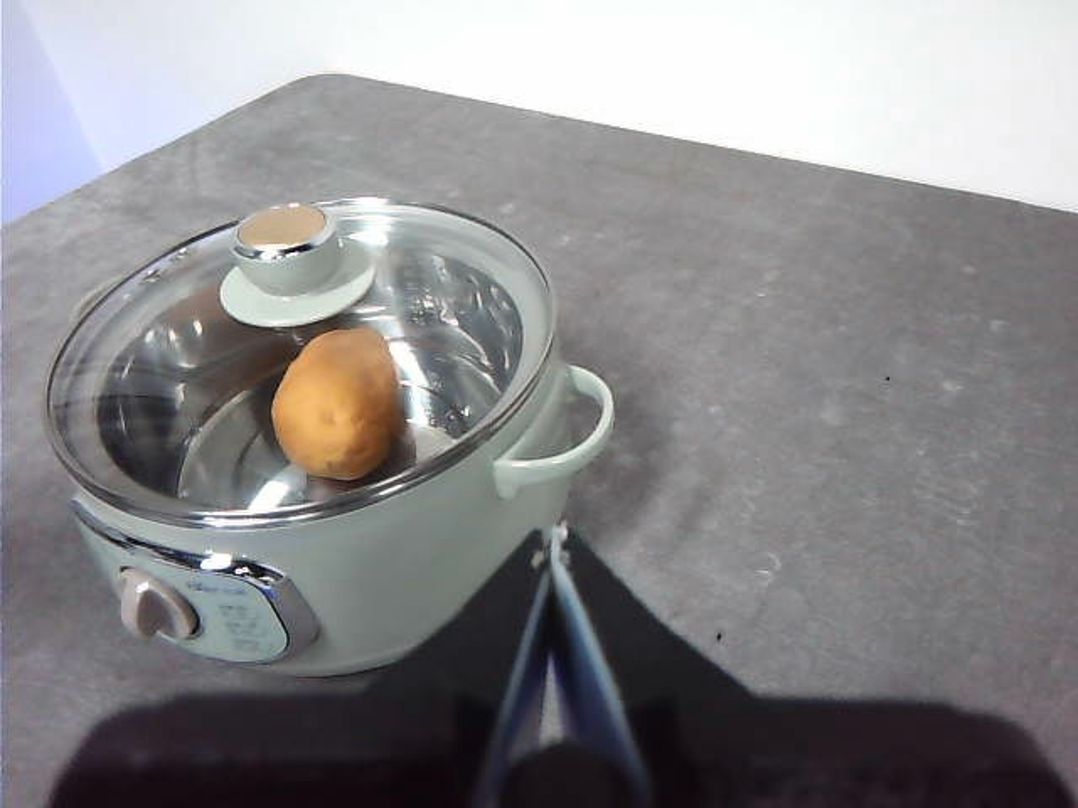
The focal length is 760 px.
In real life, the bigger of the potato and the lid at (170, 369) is the lid.
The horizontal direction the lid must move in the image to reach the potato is right.
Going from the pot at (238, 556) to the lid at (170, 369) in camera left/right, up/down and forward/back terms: 3.0 inches to the left, 3.1 inches up and 4.0 inches forward.
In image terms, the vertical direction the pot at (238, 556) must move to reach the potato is up.
